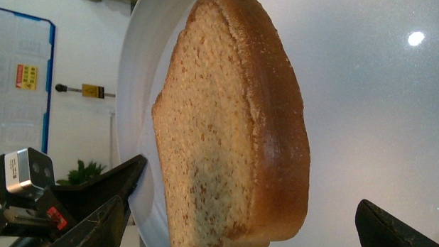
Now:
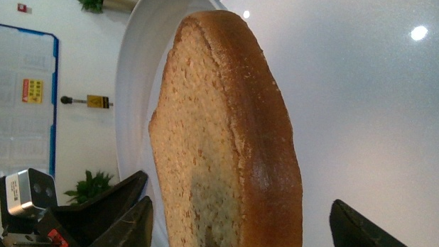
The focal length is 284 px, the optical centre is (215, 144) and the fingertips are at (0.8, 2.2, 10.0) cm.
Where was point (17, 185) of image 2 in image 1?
[16, 163]
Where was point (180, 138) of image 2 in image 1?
[188, 116]
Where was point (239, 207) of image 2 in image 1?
[251, 172]
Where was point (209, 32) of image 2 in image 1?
[226, 9]
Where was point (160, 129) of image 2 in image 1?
[164, 111]
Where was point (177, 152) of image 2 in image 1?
[183, 132]
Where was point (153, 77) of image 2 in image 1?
[157, 63]
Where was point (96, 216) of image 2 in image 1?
[94, 197]
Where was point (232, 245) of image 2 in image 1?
[241, 210]
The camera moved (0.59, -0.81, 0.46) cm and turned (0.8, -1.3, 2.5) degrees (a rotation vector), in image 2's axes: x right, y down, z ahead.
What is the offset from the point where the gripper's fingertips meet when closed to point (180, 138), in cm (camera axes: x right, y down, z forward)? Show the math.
Same point in image 1: (188, 116)
Lens distortion: small
With the camera's turn undone = (188, 116) rotated by (-0.8, 1.3, -2.5) degrees = (193, 121)
Disparity in y = 121 - 138 = -17 px
Pixels from centre = 121 - 144 = -23 px
Depth = (focal length · move down - pixels from centre · move ahead) / disparity = (284 · (-0.81) - (-23) · 0.46) / (-17) = (-230.04 - (-10.58)) / (-17) = -219.46 / (-17) = 12.9 cm
Right of the camera = (x - centre x) · depth / focal length = (180 - 215) · 12.9 / 284 = -1.6 cm
Down from the camera = (y - centre y) · depth / focal length = (138 - 144) · 12.9 / 284 = -0.3 cm
From the fingertips = (right, down, depth) - fingertips = (-1.6, -0.3, 12.9) - (0.8, 2.2, 10.0) = (-2.4, -2.5, 2.9) cm
Between the fingers? no
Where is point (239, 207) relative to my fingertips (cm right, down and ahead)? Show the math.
Same point in image 1: (251, 172)
Lens distortion: small
With the camera's turn undone = (251, 172) rotated by (-0.8, 1.3, -2.5) degrees = (259, 174)
Disparity in y = 174 - 207 = -33 px
Pixels from centre = 174 - 144 = 30 px
Depth = (focal length · move down - pixels from centre · move ahead) / disparity = (284 · (-0.81) - 30 · 0.46) / (-33) = (-230.04 - 13.8) / (-33) = -243.84 / (-33) = 7.4 cm
Right of the camera = (x - centre x) · depth / focal length = (239 - 215) · 7.4 / 284 = 0.6 cm
Down from the camera = (y - centre y) · depth / focal length = (207 - 144) · 7.4 / 284 = 1.6 cm
From the fingertips = (right, down, depth) - fingertips = (0.6, 1.6, 7.4) - (0.8, 2.2, 10.0) = (-0.2, -0.6, -2.6) cm
Between the fingers? no
